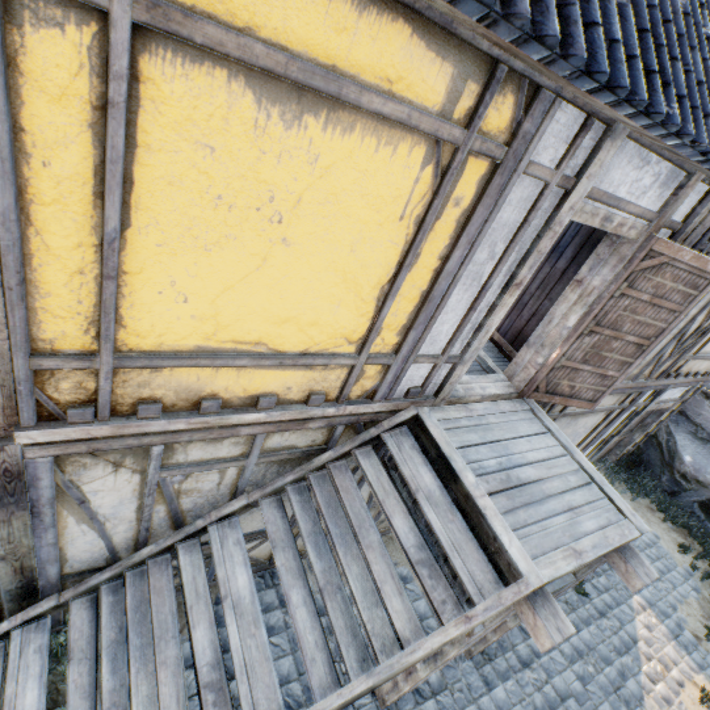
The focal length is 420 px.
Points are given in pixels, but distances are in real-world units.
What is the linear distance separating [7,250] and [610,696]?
27.2 ft

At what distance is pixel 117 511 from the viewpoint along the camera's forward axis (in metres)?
3.53

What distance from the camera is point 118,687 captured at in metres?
3.37

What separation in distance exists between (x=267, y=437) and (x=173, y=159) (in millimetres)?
2346

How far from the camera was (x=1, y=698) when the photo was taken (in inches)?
140

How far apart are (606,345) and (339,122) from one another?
4047 mm

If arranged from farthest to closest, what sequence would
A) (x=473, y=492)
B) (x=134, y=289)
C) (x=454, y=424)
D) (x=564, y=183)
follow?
(x=454, y=424) > (x=473, y=492) > (x=564, y=183) > (x=134, y=289)

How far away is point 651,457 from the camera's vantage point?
10324 mm

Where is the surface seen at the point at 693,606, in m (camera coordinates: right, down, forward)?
(6.28, 4.66, 7.60)

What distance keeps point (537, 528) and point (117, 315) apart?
11.6ft

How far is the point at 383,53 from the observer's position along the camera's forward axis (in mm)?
1997

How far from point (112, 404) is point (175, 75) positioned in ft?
6.55

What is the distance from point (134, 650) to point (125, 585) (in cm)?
52

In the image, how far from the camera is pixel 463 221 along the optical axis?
2.92 m

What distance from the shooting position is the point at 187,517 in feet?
13.2

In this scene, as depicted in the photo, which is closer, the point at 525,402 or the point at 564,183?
the point at 564,183

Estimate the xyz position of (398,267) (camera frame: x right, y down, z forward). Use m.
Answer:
(0.32, -0.63, 2.97)

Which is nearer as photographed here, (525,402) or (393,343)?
(393,343)

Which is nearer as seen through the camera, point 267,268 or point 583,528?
point 267,268

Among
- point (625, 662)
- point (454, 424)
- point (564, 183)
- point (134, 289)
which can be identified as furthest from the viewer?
point (625, 662)

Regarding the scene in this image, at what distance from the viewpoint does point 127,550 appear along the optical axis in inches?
157

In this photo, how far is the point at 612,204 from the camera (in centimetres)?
339

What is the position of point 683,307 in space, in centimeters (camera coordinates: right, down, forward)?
(362, -52, 447)
